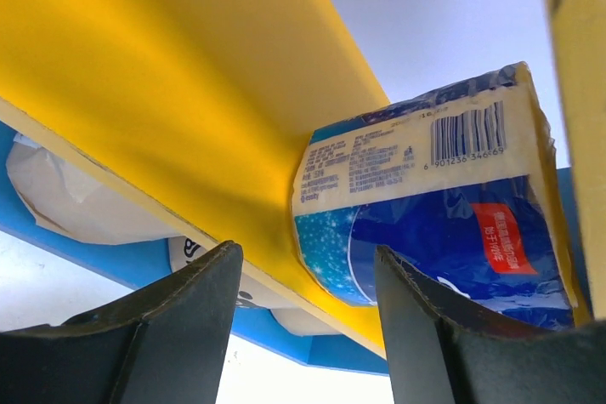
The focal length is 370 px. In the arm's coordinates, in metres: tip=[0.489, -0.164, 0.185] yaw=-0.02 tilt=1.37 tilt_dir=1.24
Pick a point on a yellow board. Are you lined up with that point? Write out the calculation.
Yellow board: pixel (176, 93)
Spot straight below the gripper: (256, 257)
Offset right in the picture ≈ -0.051 m
Offset up in the picture ≈ 0.055 m
Picture right, in the arm's axes = (cos(yaw), sin(yaw)) = (cos(-0.02), sin(-0.02)) = (1.000, -0.020)
Picture up, in the arm's axes = (-sin(yaw), cos(yaw)) = (0.020, 1.000)
Move = offset right * picture right + offset up * picture up = -0.051 * (1.000, -0.020) + 0.055 * (0.020, 1.000) = (-0.050, 0.056) m
Target = tip + move = (0.489, -0.164) + (-0.050, 0.056) = (0.439, -0.108) m
Length of the move = sqrt((-0.050)^2 + 0.056^2) = 0.075 m
Lined up (within 0.02 m)? 0.075 >= 0.02, so no
